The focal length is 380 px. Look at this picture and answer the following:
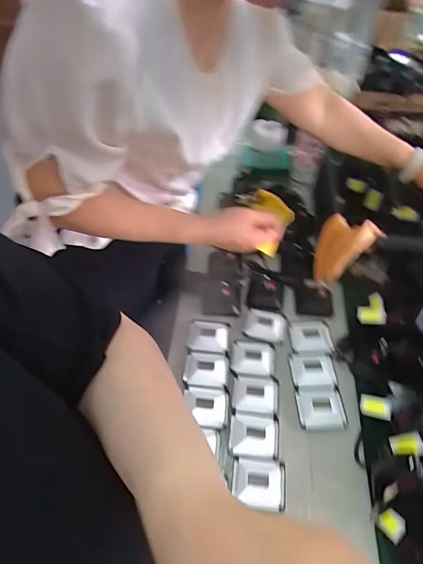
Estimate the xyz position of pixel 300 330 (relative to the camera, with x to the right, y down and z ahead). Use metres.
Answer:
(0.172, 0.094, 0.740)

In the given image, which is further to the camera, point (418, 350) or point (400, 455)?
point (418, 350)

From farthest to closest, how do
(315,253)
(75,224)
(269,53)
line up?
(315,253), (269,53), (75,224)

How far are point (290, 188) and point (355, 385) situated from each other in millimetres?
537

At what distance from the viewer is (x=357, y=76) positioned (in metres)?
0.89

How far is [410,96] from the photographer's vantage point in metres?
1.35

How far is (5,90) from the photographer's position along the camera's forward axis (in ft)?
1.40

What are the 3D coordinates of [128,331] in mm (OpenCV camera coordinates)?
(-72, 43, 331)

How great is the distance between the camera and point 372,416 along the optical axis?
0.63 meters

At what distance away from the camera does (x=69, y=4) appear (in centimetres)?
36.6

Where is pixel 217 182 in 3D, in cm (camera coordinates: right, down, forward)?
(1.7, -29.3, 112.6)

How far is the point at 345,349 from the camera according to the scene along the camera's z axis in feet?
2.44

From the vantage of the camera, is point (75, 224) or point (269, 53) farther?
point (269, 53)

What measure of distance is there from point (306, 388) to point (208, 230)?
33.7 centimetres

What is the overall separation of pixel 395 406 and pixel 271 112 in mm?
761

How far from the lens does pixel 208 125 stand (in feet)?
2.01

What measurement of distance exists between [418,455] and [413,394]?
0.12 meters

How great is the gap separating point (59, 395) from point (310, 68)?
671 millimetres

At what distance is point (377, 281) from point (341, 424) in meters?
0.32

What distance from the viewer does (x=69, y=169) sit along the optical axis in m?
0.45

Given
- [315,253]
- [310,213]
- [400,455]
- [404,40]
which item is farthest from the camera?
[404,40]

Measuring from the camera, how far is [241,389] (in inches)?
26.08

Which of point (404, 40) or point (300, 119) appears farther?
point (404, 40)
